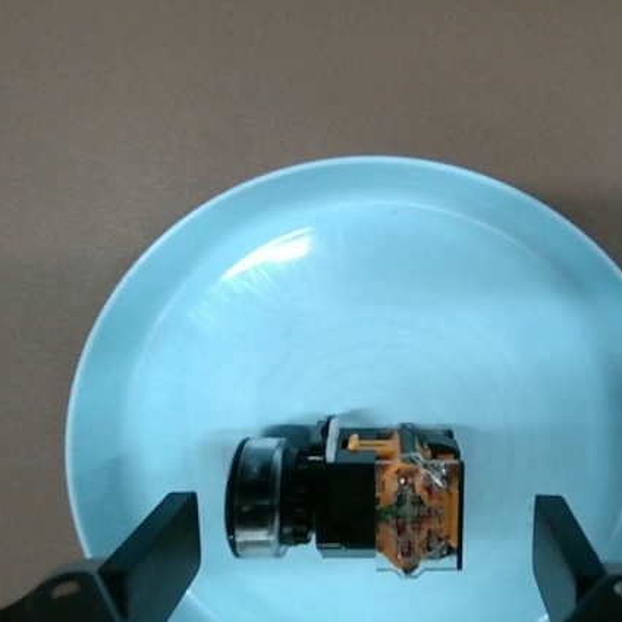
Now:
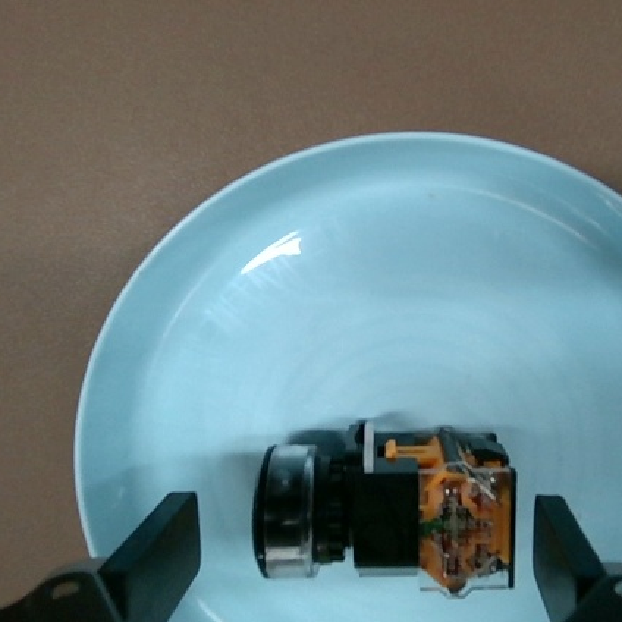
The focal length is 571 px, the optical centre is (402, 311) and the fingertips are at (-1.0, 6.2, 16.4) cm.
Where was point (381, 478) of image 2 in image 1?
[342, 467]
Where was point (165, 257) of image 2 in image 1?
[150, 264]
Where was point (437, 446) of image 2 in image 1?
[397, 441]
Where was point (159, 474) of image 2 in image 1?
[143, 463]
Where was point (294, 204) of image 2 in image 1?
[270, 218]
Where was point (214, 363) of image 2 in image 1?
[196, 361]
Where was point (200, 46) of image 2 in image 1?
[187, 73]
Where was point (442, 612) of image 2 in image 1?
[400, 594]
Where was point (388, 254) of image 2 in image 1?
[355, 265]
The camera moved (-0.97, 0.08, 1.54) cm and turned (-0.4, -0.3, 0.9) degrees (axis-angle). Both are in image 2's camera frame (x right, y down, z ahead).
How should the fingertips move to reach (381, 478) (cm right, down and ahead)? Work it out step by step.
Match in image 1: (342, 467)
Lens distortion: small
Corrected for the turn = (342, 467) rotated by (0.4, 0.3, -0.9) degrees = (348, 464)
Shift in x = 348 - 381 = -33 px
Pixels from centre = 348 - 402 = -54 px
Depth = (focal length * move right - pixels from centre * move ahead) / shift = (571 * (-0.97) - (-54) * 1.54) / (-33) = (-553.87 - (-83.16)) / (-33) = -470.71 / (-33) = 14.3 cm
Right of the camera = (x - centre x) * depth / focal length = (381 - 402) * 14.3 / 571 = -0.5 cm
Down from the camera = (y - centre y) * depth / focal length = (478 - 311) * 14.3 / 571 = 4.2 cm
From the fingertips = (right, down, depth) - fingertips = (-0.5, 4.2, 14.3) - (-1.0, 6.2, 16.4) = (0.5, -2.0, -2.1) cm
If I closed now, would that point be between the fingertips? no
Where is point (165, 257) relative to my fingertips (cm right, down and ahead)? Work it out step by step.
Match in image 1: (150, 264)
Lens distortion: small
Corrected for the turn = (150, 264) rotated by (0.4, 0.3, -0.9) degrees = (153, 264)
Shift in x = 153 - 165 = -12 px
Pixels from centre = 153 - 402 = -249 px
Depth = (focal length * move right - pixels from centre * move ahead) / shift = (571 * (-0.97) - (-249) * 1.54) / (-12) = (-553.87 - (-383.46)) / (-12) = -170.41 / (-12) = 14.2 cm
Right of the camera = (x - centre x) * depth / focal length = (165 - 402) * 14.2 / 571 = -5.9 cm
Down from the camera = (y - centre y) * depth / focal length = (257 - 311) * 14.2 / 571 = -1.3 cm
From the fingertips = (right, down, depth) - fingertips = (-5.9, -1.3, 14.2) - (-1.0, 6.2, 16.4) = (-4.9, -7.5, -2.2) cm
If I closed now, would that point be between the fingertips? no
